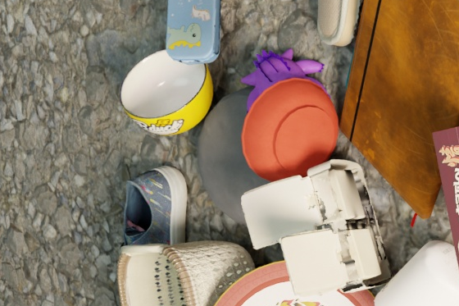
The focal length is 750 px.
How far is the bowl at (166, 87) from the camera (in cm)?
96.4
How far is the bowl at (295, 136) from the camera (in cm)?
83.5
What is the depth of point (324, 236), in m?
0.764
